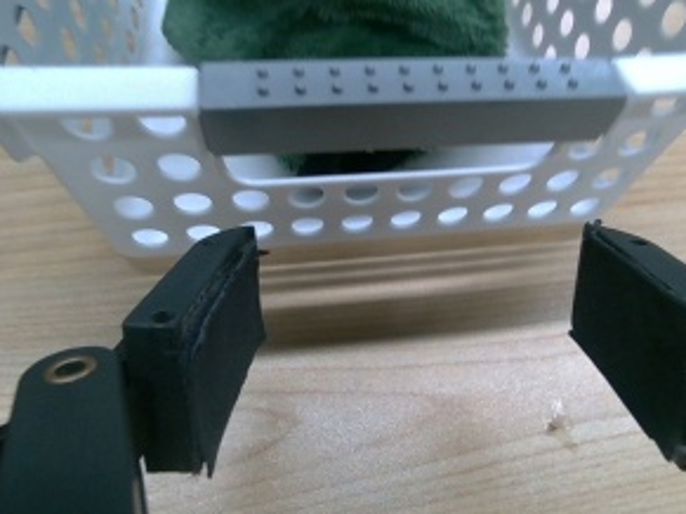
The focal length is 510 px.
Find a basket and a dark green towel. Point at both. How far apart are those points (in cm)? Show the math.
Basket: pixel (647, 36), depth ~ 14.7 cm
Dark green towel: pixel (267, 3), depth ~ 15.0 cm
Offset in the image plane ~ 11.1 cm
Depth offset = 15.0 - 14.7 = 0.3 cm
Total distance = sqrt(offset in the image plane**2 + depth offset**2) = sqrt(11.1**2 + 0.3**2) = 11.1 cm
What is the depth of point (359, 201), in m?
0.137
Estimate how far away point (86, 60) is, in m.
0.145
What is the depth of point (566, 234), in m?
0.170
